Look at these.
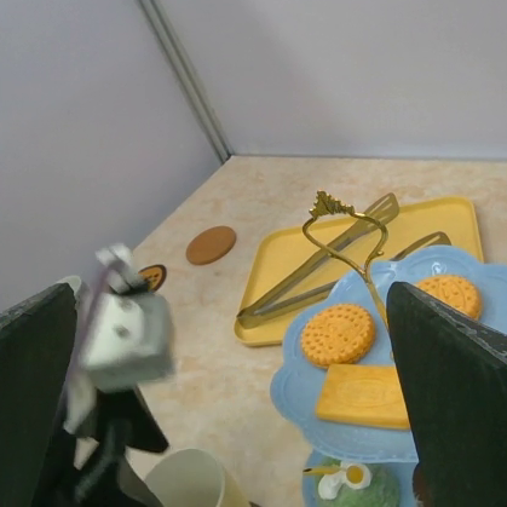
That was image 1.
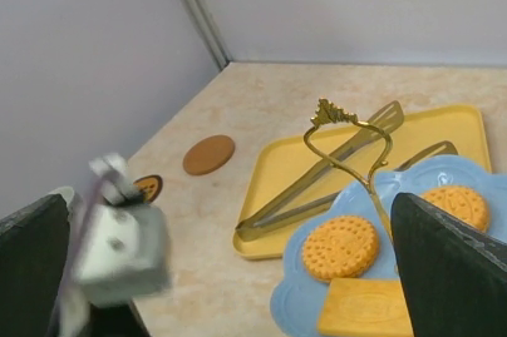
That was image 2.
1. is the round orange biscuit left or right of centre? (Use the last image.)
right
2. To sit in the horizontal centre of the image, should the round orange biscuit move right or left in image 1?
left
